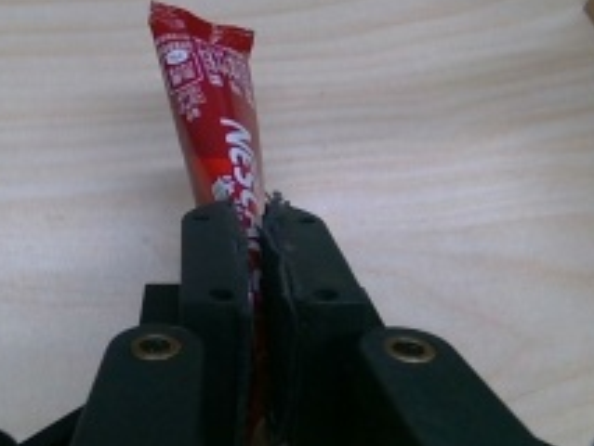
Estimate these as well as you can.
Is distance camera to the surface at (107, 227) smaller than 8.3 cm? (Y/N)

N

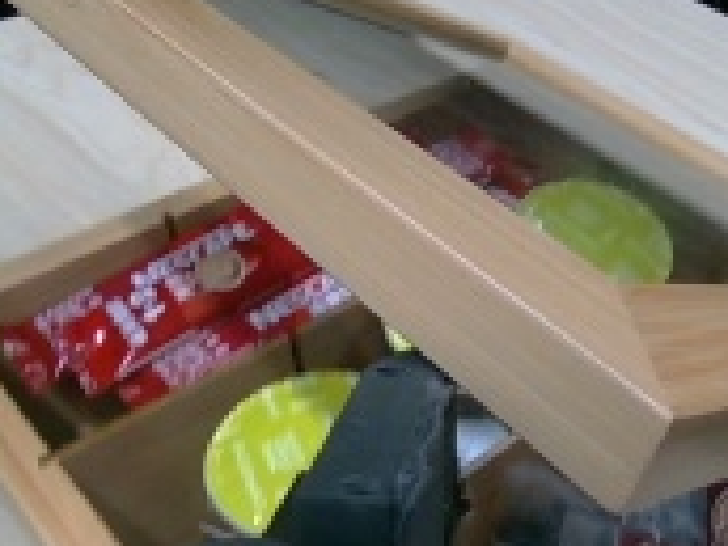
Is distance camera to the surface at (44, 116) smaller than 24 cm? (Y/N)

N

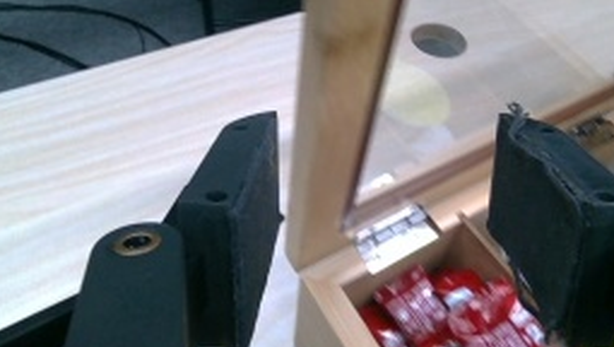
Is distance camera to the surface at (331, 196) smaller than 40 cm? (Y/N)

Y

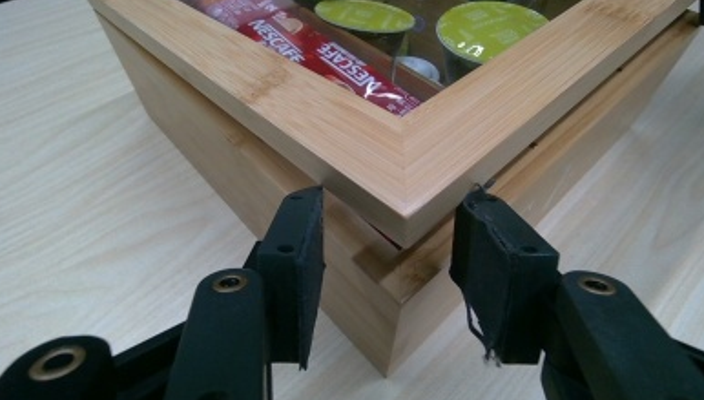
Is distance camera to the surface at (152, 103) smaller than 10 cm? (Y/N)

N

